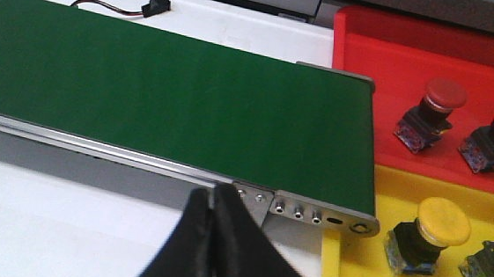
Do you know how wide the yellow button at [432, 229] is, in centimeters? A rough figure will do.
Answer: 4 cm
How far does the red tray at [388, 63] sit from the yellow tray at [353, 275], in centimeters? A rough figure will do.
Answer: 29 cm
